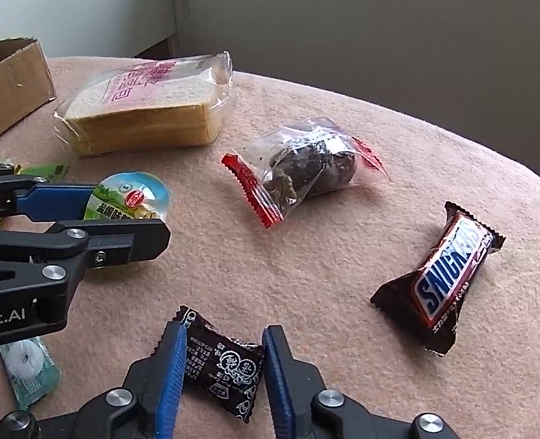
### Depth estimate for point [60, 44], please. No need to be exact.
about 18 inches

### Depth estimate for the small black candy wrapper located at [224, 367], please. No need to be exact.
about 4 inches

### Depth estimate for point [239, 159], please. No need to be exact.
about 7 inches

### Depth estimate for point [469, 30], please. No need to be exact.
about 18 inches

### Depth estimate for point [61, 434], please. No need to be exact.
about 2 inches

